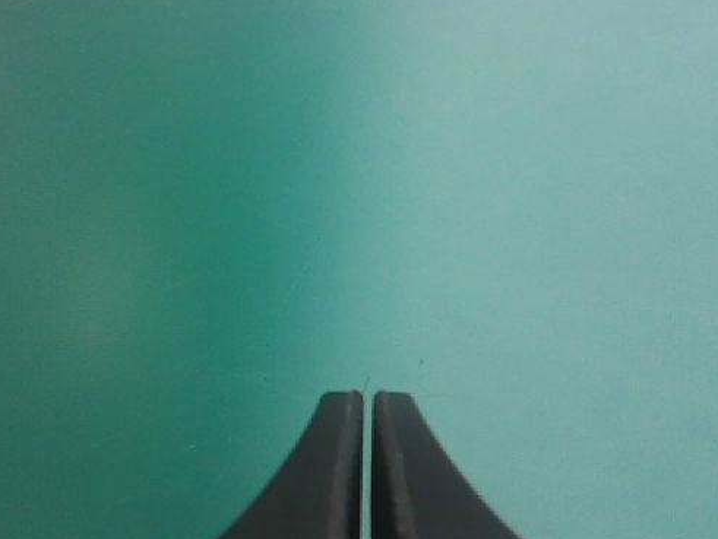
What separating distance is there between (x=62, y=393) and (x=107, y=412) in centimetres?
3.7

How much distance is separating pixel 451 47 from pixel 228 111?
0.614ft

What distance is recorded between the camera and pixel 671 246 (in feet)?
1.521

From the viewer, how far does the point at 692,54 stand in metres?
0.540

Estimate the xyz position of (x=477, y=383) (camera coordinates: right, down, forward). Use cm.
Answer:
(7.1, 6.9, 43.6)

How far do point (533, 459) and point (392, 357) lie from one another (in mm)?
102

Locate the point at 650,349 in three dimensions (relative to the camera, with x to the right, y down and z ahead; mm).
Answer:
(172, 48, 432)

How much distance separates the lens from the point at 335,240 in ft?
1.653

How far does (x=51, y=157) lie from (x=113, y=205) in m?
0.082

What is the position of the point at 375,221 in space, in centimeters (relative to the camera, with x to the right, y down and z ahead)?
(1.1, -3.4, 50.7)

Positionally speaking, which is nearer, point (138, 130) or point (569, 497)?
point (569, 497)

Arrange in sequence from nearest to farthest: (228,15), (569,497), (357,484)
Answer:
(357,484) < (569,497) < (228,15)

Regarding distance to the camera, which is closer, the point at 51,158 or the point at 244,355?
the point at 244,355

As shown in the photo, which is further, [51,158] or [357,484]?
[51,158]

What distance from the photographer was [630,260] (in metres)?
0.463

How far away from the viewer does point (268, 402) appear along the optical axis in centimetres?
45.0

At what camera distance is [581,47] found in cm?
56.1

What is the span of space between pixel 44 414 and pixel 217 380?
11.4cm

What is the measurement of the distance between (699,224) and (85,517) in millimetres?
420

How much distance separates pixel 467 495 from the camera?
88mm

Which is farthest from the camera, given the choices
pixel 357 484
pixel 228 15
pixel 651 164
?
pixel 228 15

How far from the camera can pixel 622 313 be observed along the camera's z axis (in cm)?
44.6

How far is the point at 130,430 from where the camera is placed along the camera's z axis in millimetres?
454
